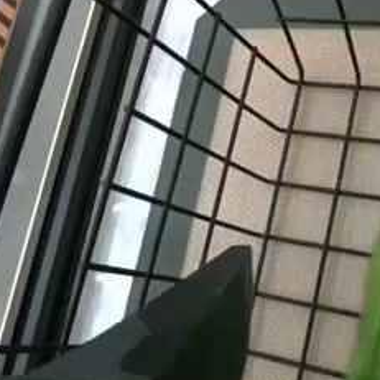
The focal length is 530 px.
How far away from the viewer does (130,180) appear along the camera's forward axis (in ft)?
0.951

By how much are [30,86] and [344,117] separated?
142 millimetres

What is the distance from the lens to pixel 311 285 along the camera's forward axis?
22.8cm

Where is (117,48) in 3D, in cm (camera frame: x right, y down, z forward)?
(-3.7, -7.7, 30.5)

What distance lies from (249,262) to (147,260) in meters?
0.178

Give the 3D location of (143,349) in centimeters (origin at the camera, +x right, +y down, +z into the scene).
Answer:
(-0.5, 1.9, 6.7)

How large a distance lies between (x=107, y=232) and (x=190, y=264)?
5.1 cm

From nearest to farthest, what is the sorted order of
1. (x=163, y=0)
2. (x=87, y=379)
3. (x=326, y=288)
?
1. (x=87, y=379)
2. (x=163, y=0)
3. (x=326, y=288)

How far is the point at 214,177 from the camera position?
265 millimetres

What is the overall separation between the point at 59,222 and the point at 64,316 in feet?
0.154

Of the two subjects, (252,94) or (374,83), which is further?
(252,94)

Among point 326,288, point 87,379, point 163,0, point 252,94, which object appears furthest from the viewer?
point 252,94

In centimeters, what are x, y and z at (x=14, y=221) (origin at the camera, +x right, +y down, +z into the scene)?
(-8.7, 1.6, 30.0)

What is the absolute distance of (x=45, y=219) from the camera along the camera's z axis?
29.1 cm

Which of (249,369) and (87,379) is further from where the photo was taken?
(249,369)

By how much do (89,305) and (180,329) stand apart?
0.726 feet

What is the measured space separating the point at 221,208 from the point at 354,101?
8.1 cm

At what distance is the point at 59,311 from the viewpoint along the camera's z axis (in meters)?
0.287

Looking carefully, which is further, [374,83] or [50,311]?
[50,311]

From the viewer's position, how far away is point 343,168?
231 mm

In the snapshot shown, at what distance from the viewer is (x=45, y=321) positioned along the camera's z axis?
0.282 m

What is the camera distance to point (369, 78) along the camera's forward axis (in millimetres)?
236

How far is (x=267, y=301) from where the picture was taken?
23.7 cm
